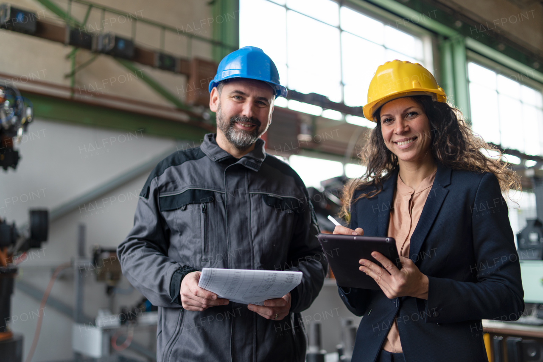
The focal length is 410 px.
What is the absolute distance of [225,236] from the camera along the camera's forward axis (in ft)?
4.81

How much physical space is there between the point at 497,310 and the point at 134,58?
15.3 ft

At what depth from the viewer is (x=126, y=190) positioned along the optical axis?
523 cm

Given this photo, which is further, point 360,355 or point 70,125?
point 70,125

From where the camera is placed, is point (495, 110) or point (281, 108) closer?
point (281, 108)

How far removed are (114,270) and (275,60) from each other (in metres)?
4.69

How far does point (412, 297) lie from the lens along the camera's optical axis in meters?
1.22

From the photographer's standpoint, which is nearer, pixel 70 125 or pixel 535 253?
pixel 535 253

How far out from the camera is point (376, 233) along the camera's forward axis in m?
1.35

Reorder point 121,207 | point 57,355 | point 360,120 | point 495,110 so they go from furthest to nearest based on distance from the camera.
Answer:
point 495,110 > point 360,120 > point 121,207 > point 57,355

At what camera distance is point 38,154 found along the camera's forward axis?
456 centimetres

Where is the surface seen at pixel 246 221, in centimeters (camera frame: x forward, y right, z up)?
(150, -9, -15)

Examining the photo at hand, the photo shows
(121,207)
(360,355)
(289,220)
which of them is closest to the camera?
(360,355)

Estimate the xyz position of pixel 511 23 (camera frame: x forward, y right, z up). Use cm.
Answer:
(1080, 633, 414)

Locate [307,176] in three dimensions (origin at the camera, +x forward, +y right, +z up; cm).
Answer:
(761, 67, 8)

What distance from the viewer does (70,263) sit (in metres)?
4.57

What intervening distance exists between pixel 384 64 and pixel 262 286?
86 cm

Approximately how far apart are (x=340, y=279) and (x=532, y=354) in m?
1.97

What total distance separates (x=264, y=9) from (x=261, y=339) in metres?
6.93

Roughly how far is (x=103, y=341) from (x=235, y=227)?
114 inches

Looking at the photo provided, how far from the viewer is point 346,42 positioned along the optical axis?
8570 millimetres

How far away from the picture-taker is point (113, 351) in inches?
175

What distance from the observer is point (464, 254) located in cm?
119
